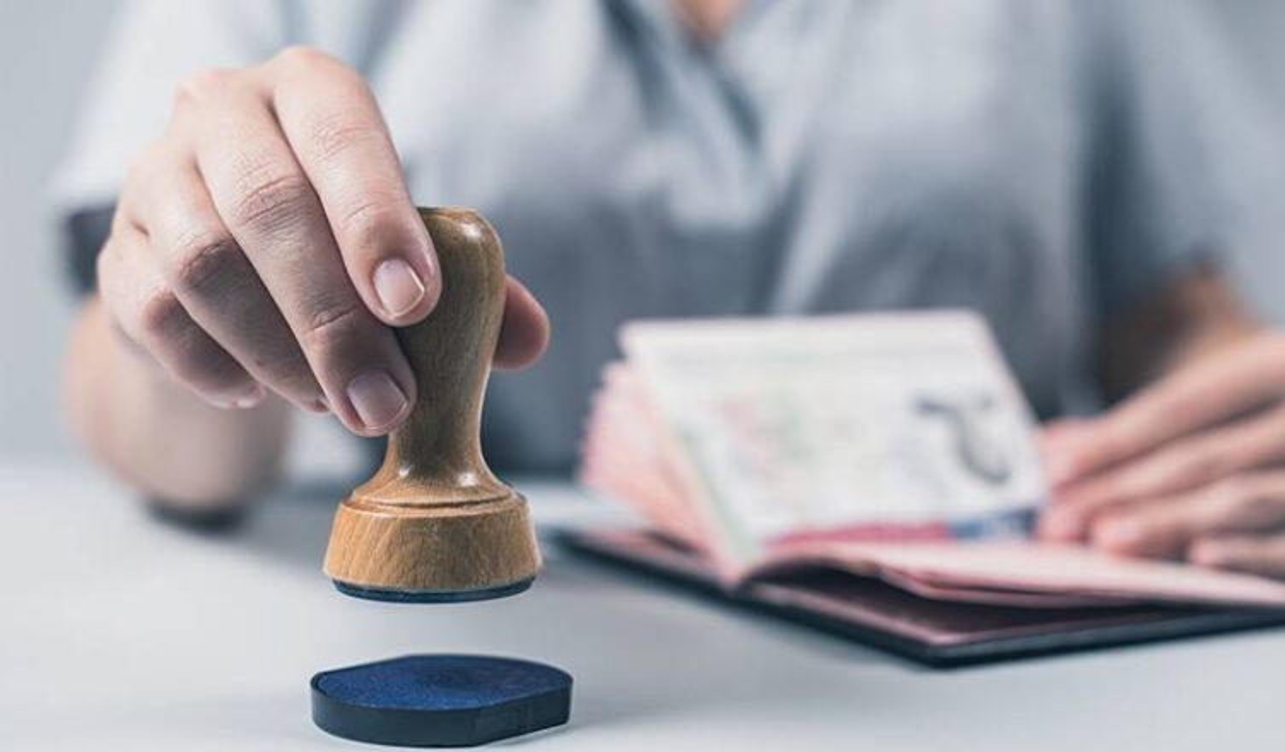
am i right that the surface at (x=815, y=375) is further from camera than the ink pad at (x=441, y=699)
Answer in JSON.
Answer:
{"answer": true}
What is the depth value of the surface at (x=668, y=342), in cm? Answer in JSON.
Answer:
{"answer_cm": 83.8}
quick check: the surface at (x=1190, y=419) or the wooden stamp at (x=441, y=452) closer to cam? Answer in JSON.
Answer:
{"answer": "wooden stamp at (x=441, y=452)"}
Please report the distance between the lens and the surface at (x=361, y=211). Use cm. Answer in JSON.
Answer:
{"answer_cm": 55.0}
